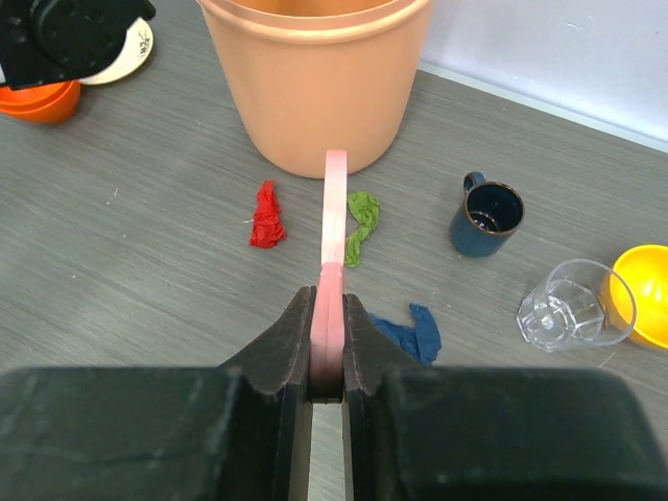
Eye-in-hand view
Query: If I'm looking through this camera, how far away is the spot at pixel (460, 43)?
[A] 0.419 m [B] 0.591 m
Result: B
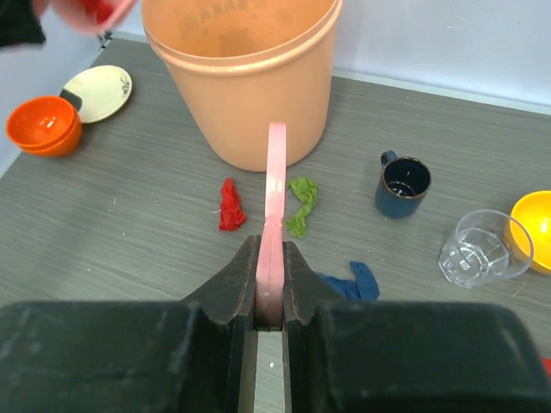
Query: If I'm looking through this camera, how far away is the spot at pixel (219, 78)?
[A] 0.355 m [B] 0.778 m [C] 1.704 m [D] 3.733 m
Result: A
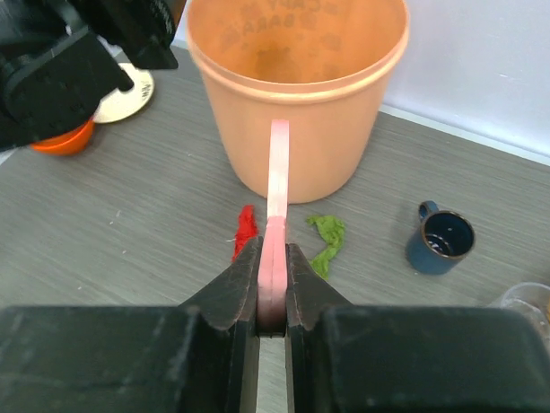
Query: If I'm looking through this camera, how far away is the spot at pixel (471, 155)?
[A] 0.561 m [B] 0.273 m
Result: A
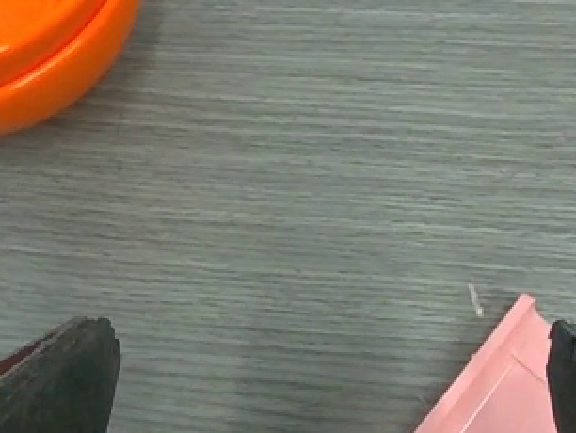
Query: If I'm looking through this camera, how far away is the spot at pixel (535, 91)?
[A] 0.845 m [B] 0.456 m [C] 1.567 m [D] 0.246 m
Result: D
